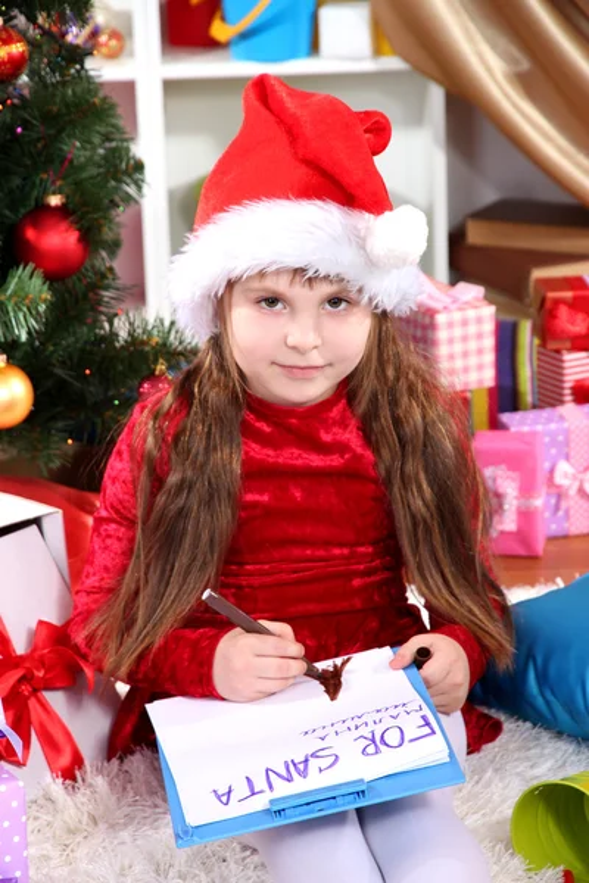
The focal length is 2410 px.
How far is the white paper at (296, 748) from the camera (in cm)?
175.8
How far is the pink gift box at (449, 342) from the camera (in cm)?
260.5
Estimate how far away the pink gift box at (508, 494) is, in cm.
248.8
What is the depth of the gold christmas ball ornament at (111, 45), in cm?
291.2
